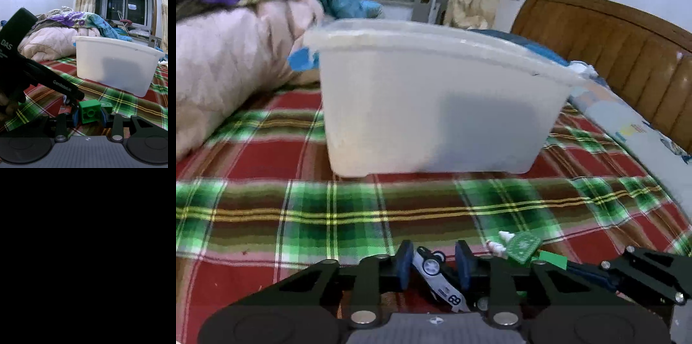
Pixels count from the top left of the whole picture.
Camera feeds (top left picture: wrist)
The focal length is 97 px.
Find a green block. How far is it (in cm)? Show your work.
Pixel: (90, 111)
Opposite edges: (89, 100), (92, 122)
Apparent size = √((92 - 89)² + (122 - 100)²) = 22 px
Physical size ≈ 3.2 cm
Depth = focal length · physical size / apparent size = 97 · 3.2 / 22 = 14.1 cm
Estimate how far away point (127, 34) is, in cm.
183.5
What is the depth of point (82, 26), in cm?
50.2
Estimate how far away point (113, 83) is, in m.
0.280
